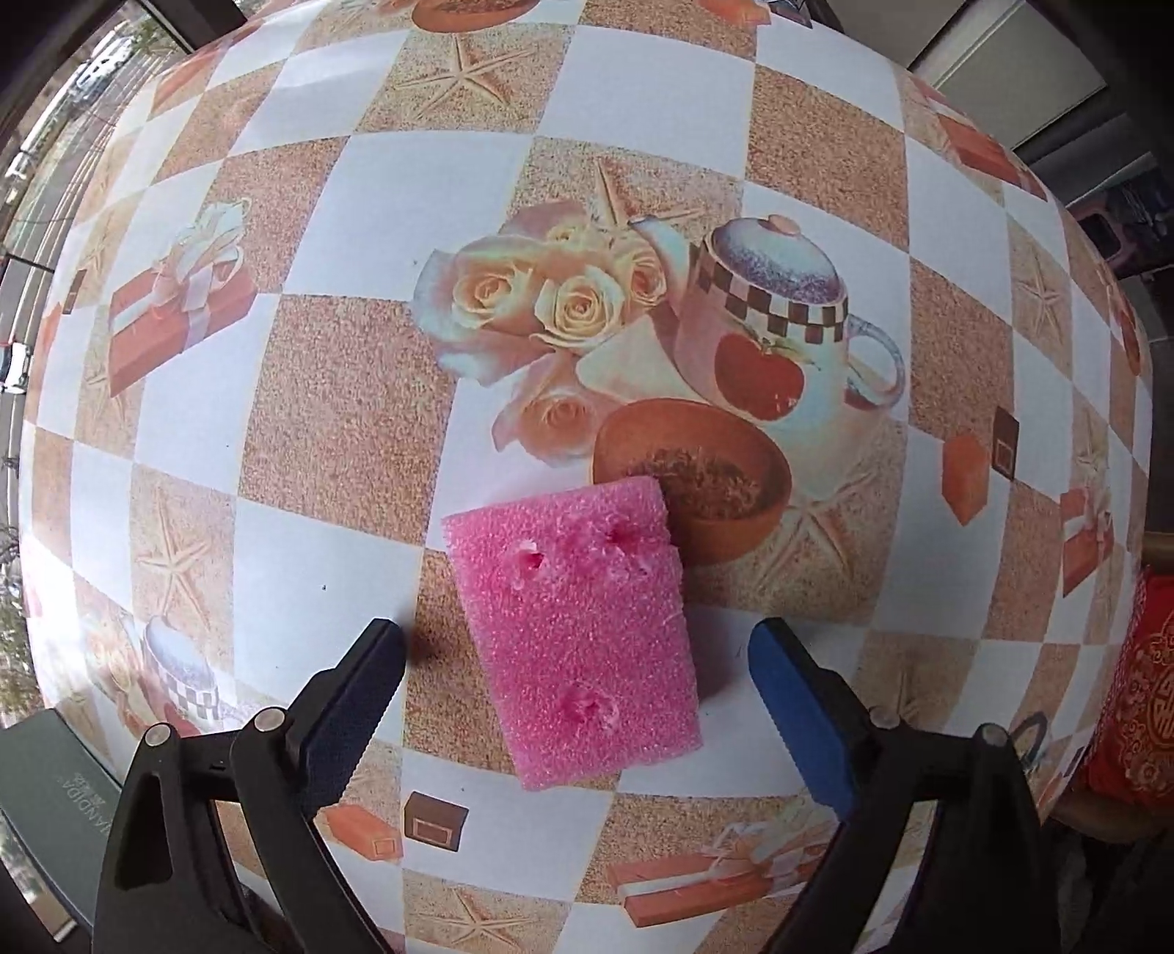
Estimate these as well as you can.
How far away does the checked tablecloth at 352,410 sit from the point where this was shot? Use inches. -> 4.3in
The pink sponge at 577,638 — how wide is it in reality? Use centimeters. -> 4.5cm
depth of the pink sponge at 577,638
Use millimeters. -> 91mm
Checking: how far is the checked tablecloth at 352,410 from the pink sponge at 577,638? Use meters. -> 0.082m
